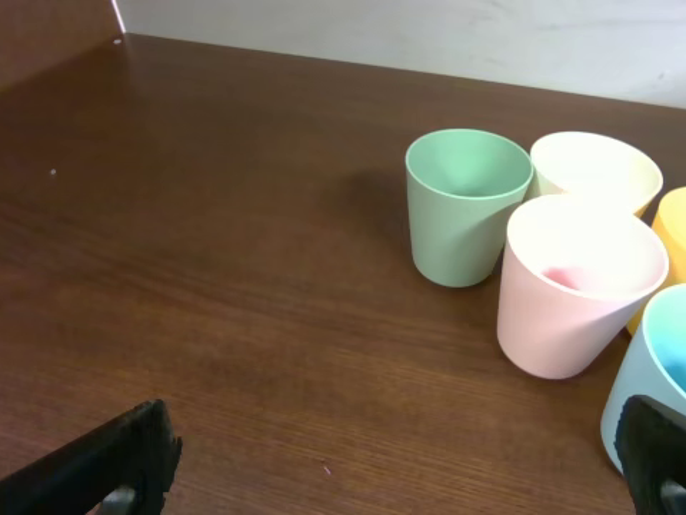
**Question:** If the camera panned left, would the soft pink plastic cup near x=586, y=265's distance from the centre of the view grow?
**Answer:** yes

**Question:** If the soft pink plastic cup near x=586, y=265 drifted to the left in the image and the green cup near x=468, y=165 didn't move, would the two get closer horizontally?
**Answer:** yes

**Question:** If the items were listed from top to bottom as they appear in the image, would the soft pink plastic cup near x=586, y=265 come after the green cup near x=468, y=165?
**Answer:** yes

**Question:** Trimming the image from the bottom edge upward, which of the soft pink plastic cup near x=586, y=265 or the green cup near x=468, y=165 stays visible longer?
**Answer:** the green cup

